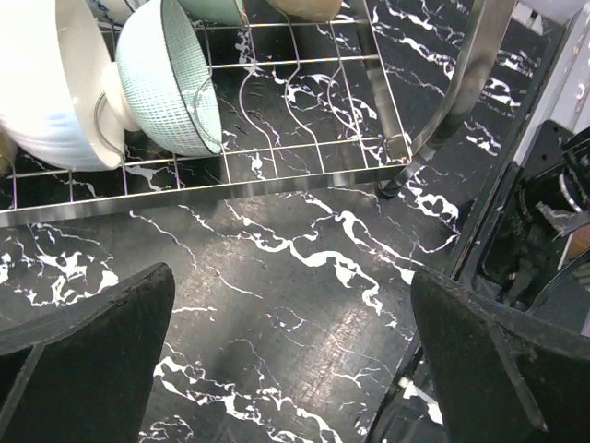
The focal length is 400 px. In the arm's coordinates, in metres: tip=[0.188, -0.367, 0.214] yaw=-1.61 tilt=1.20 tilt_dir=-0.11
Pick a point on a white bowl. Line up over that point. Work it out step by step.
White bowl: pixel (37, 60)
Spot straight below the gripper: (254, 318)
Gap right in the picture ~ -0.131 m
Gap up in the picture ~ 0.120 m
Picture right, in the arm's axes = (cos(yaw), sin(yaw)) = (cos(-1.61), sin(-1.61)) = (-0.039, -0.999)
Picture up, in the arm's axes = (-sin(yaw), cos(yaw)) = (0.999, -0.039)
Move = gap right * picture right + gap up * picture up = -0.131 * (-0.039, -0.999) + 0.120 * (0.999, -0.039) = (0.125, 0.126) m
Target = tip + move = (0.188, -0.367) + (0.125, 0.126) = (0.313, -0.241) m
Length of the move = sqrt(0.125**2 + 0.126**2) = 0.177 m
Already lined up (within 0.02 m)? 0.177 >= 0.02, so no
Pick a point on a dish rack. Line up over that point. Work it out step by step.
Dish rack: pixel (314, 137)
Spot straight below the gripper: (254, 318)
Gap right in the picture ~ 0.051 m
Gap up in the picture ~ 0.170 m
Picture right, in the arm's axes = (cos(yaw), sin(yaw)) = (cos(-1.61), sin(-1.61)) = (-0.039, -0.999)
Picture up, in the arm's axes = (-sin(yaw), cos(yaw)) = (0.999, -0.039)
Move = gap right * picture right + gap up * picture up = 0.051 * (-0.039, -0.999) + 0.170 * (0.999, -0.039) = (0.168, -0.058) m
Target = tip + move = (0.188, -0.367) + (0.168, -0.058) = (0.356, -0.425) m
Length of the move = sqrt(0.168**2 + (-0.058)**2) = 0.178 m
Already lined up (within 0.02 m)? 0.178 >= 0.02, so no
